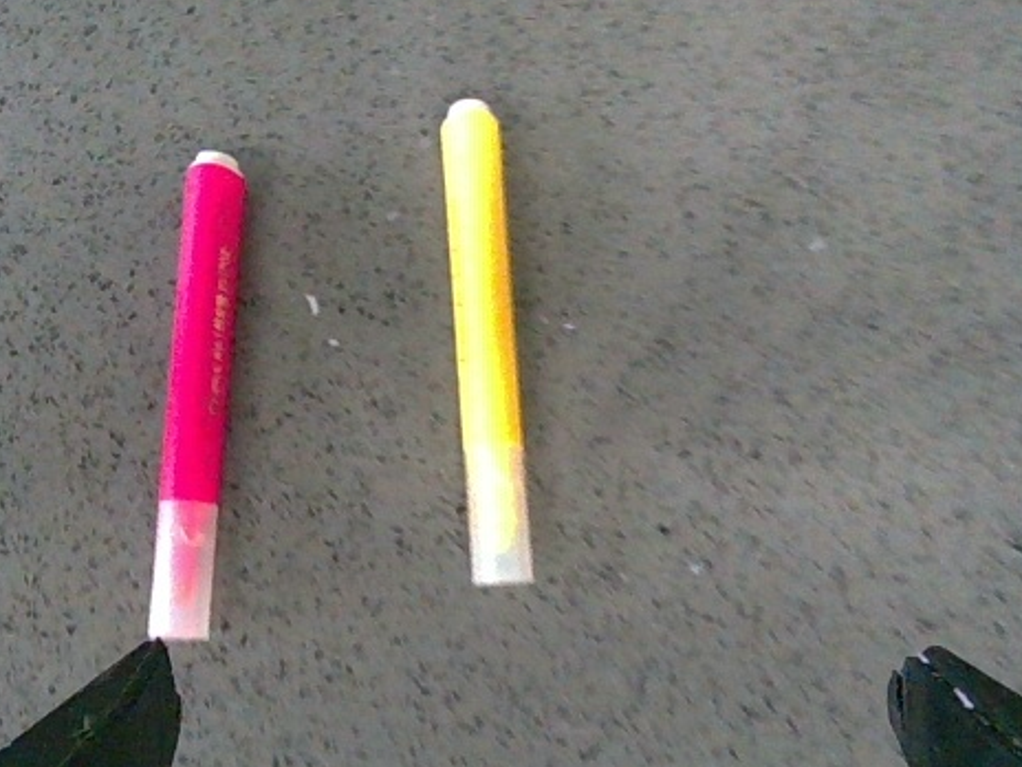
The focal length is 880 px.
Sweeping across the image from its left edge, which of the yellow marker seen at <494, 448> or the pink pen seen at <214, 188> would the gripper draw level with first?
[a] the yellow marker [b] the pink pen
[b]
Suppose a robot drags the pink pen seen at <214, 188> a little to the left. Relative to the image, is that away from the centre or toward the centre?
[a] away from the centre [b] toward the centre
[a]
